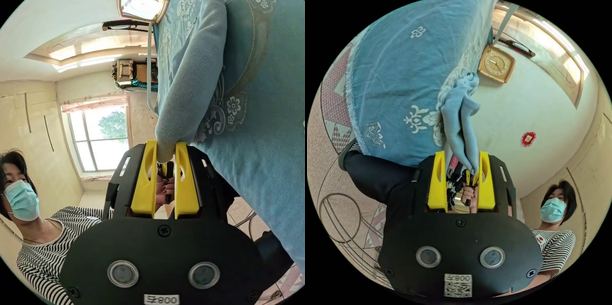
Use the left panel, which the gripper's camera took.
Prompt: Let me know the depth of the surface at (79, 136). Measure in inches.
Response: 167.3

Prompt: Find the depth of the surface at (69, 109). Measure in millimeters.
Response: 3410

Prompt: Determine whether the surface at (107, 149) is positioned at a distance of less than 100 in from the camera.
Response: nope

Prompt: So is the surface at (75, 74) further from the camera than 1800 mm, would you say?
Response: yep

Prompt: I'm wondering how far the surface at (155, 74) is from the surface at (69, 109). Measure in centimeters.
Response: 341.9

